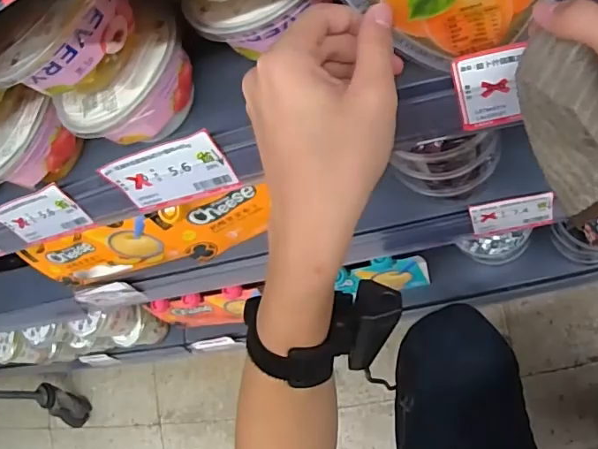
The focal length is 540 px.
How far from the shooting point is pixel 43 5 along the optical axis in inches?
11.02

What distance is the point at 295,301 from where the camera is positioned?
312mm

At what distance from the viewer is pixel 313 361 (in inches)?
13.44

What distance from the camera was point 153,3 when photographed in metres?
0.361

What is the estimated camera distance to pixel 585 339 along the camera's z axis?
2.858ft

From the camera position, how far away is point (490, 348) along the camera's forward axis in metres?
0.682

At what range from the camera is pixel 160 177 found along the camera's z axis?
415mm

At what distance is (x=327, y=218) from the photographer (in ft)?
0.948

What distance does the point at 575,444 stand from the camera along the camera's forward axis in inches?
32.47
